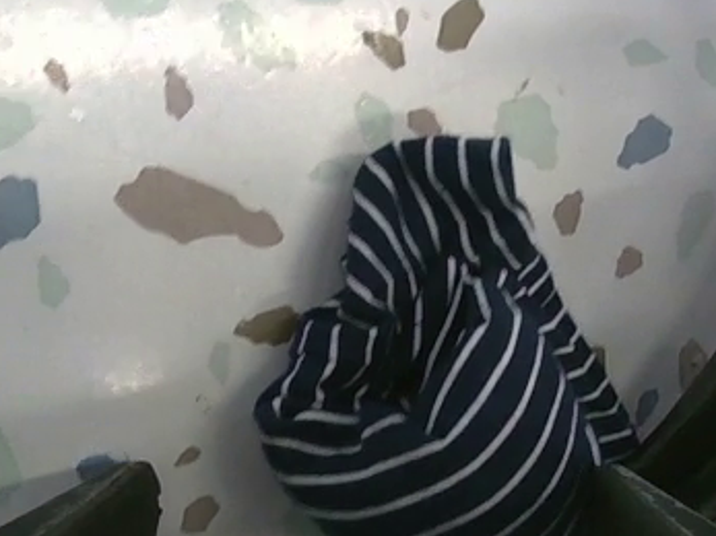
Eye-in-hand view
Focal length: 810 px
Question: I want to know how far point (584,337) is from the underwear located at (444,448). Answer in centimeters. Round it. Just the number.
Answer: 7

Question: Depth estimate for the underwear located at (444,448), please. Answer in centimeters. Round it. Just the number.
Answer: 14

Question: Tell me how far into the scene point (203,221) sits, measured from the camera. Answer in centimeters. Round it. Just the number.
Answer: 15

